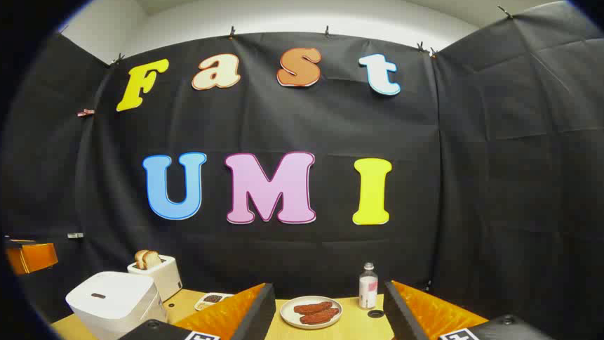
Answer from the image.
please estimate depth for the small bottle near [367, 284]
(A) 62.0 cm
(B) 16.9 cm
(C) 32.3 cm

A

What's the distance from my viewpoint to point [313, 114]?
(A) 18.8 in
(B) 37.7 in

B

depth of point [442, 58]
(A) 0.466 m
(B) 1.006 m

B

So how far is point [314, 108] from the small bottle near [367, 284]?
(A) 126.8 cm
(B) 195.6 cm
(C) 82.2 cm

C

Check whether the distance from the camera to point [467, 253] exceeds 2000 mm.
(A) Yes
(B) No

B

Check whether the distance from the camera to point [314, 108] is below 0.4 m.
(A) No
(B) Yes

A

